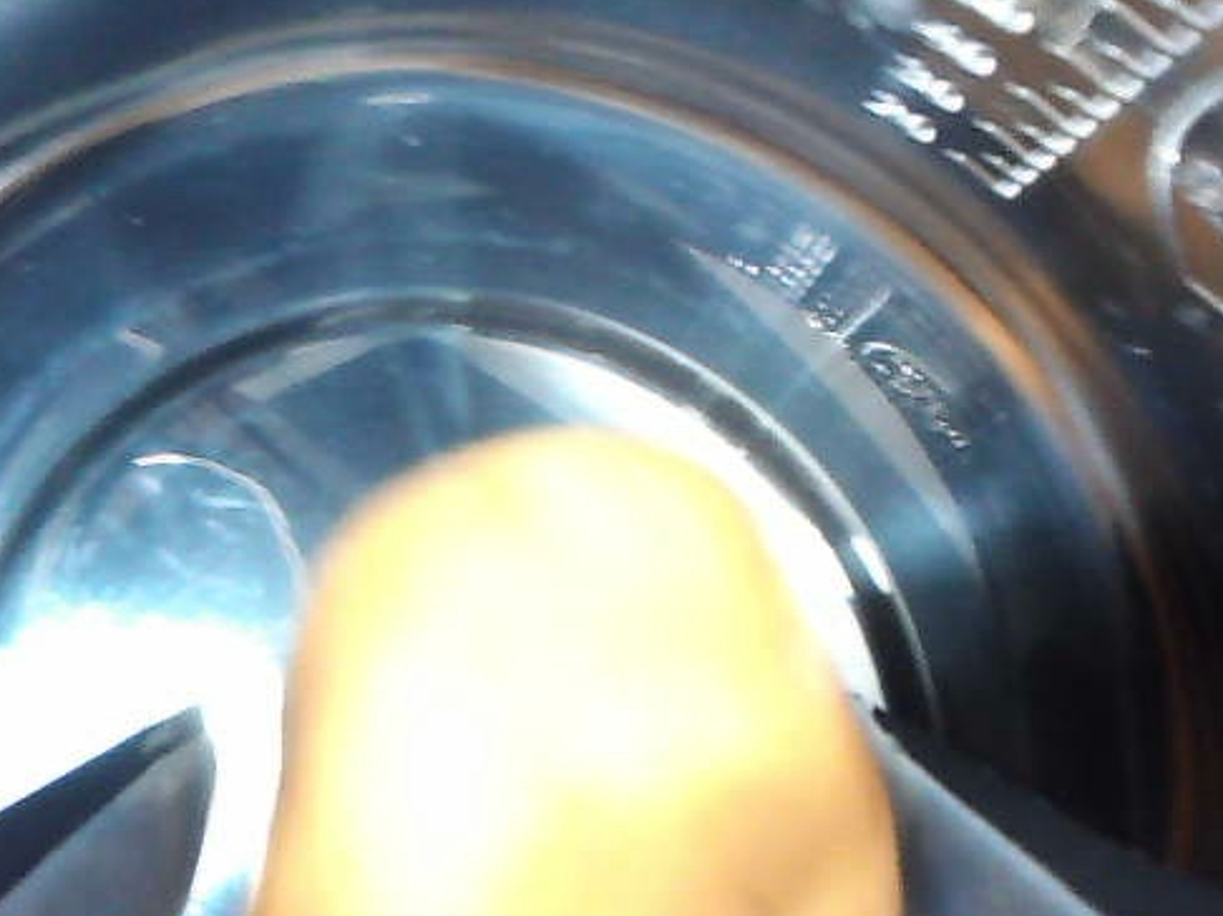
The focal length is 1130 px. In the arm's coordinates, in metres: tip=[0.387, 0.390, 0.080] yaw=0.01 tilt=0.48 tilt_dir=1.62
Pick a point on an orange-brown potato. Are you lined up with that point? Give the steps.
Orange-brown potato: at (572, 758)
Where the gripper would land: (527, 723)
Gap right in the picture ≈ 0.004 m
Gap up in the picture ≈ 0.002 m
Picture right, in the arm's axes = (cos(yaw), sin(yaw)) = (cos(0.01), sin(0.01)) = (1.000, 0.010)
Picture up, in the arm's axes = (-sin(yaw), cos(yaw)) = (-0.010, 1.000)
Move = gap right · picture right + gap up · picture up = 0.004 · (1.000, 0.010) + 0.002 · (-0.010, 1.000) = (0.004, 0.002) m
Target = tip + move = (0.387, 0.390) + (0.004, 0.002) = (0.391, 0.392) m
Distance to move = √(0.004² + 0.002²) = 0.004 m
Lined up (within 0.02 m)? 0.004 < 0.02, so yes
